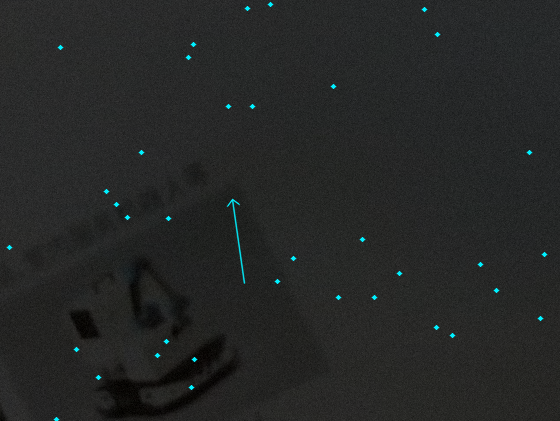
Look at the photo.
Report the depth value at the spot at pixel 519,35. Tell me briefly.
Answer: The depth of the spot at pixel 519,35 is 118mm.
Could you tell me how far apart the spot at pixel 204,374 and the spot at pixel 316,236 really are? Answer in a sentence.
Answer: The real-world distance between the spot at pixel 204,374 and the spot at pixel 316,236 is approximately 20mm.
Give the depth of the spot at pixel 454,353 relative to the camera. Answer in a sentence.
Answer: The spot at pixel 454,353 appears at a camera distance of 114mm.
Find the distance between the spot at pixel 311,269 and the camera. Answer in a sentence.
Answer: Along the camera's viewing axis, the spot at pixel 311,269 is 116mm out.
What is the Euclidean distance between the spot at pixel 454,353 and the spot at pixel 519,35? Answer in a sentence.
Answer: The Euclidean distance from the spot at pixel 454,353 to the spot at pixel 519,35 measures 36mm.
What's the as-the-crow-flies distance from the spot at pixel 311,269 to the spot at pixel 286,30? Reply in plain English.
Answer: Straight-line distance, the spot at pixel 311,269 to the spot at pixel 286,30: 27mm.
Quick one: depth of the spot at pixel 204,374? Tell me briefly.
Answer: The depth of the spot at pixel 204,374 is 115mm.
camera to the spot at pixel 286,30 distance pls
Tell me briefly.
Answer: The depth of the spot at pixel 286,30 is 119mm.
